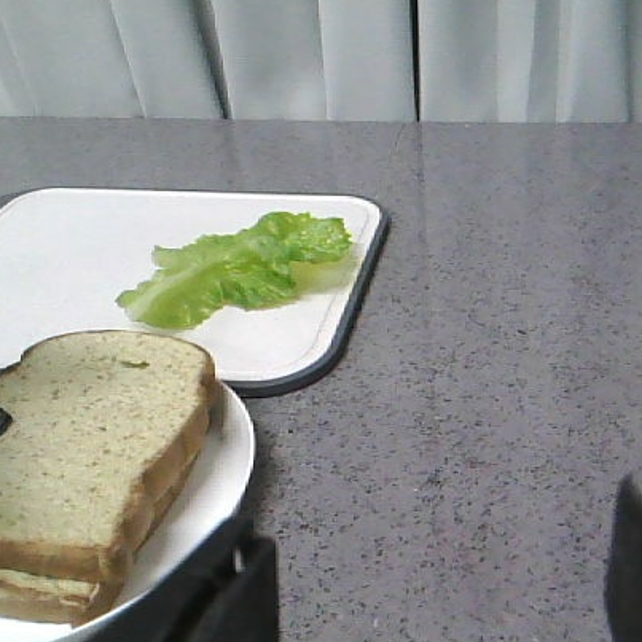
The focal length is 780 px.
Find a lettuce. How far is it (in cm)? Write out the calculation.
Location: (241, 268)
Endpoints: (120, 305), (349, 236)
Size in pixels = sqrt((349 - 120)^2 + (305 - 236)^2) = 239 px
Actual size: about 15.0 cm
Distance = focal length * actual size / size in pixels = 780 * 15.0 / 239 = 49.0 cm
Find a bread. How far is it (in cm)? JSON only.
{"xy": [110, 407], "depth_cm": 36.6}
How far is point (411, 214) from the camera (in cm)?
61.4
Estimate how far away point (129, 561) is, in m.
0.316
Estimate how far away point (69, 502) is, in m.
0.317
